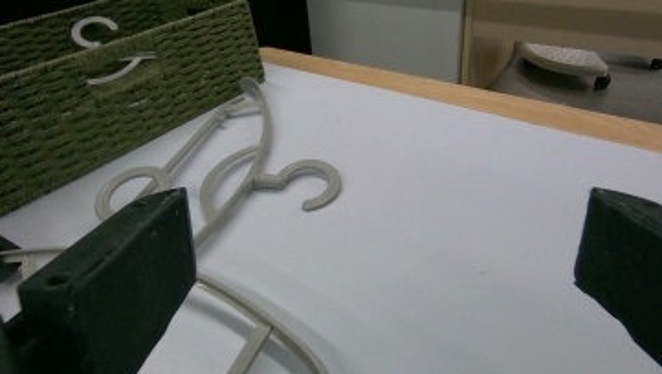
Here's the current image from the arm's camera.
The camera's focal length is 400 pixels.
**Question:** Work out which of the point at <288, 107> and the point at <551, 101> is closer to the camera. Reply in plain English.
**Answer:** The point at <288, 107> is in front.

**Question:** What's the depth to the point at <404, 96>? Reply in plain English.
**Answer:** Maybe 50.7 cm.

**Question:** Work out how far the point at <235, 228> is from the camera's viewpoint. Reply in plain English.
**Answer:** It's 35.2 cm away.

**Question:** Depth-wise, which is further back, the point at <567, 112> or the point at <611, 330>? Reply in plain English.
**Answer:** The point at <567, 112> lies farther out.

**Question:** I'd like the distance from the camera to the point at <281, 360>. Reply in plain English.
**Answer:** 25.1 cm, roughly.

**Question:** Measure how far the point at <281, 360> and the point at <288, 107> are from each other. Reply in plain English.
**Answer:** Looks like 34.3 cm.

